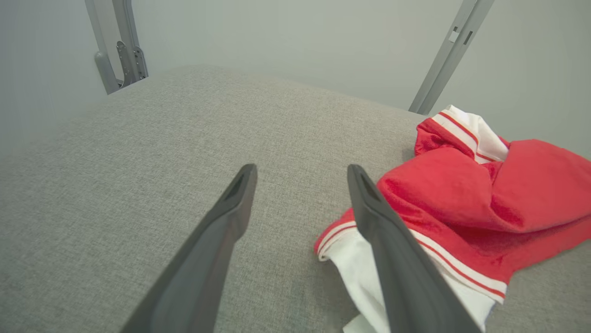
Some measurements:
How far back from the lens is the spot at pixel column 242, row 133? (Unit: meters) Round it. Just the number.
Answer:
0.26
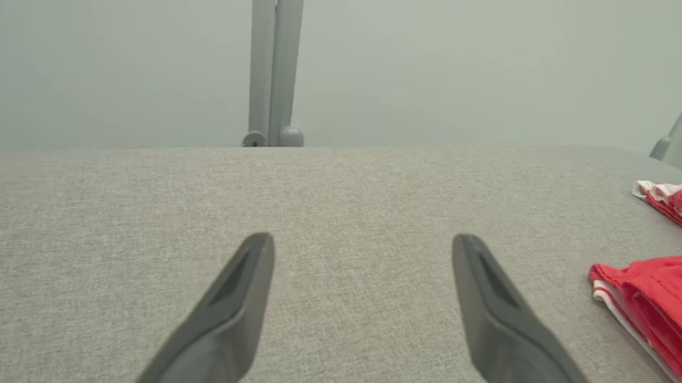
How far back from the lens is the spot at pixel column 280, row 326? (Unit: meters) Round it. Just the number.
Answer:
0.20
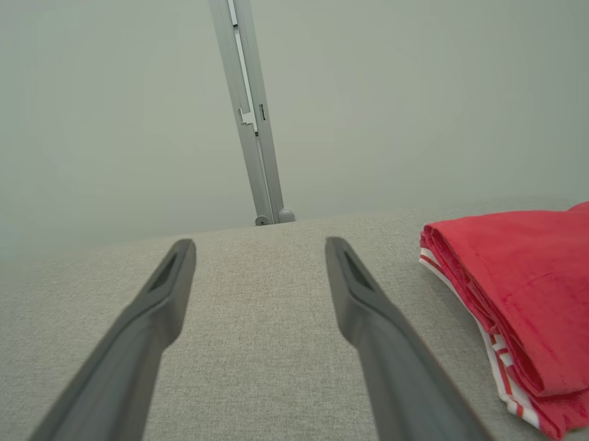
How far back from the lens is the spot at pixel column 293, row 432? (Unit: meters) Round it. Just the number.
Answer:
0.21
